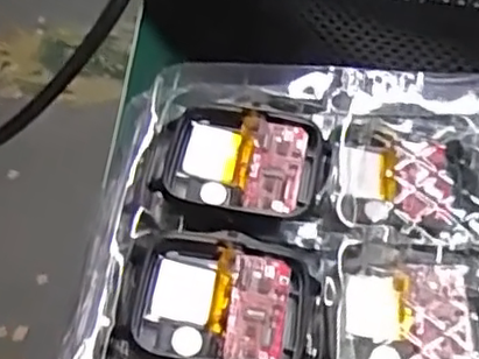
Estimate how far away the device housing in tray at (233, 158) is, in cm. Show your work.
Edges: (166, 166), (321, 166)
Actual size ≈ 4.5 cm
Size in pixels = 321 − 166 = 155 px
Focal length ≈ 740 px
Distance = focal length × actual size / size in pixels = 740 × 4.5 / 155 = 21.5 cm
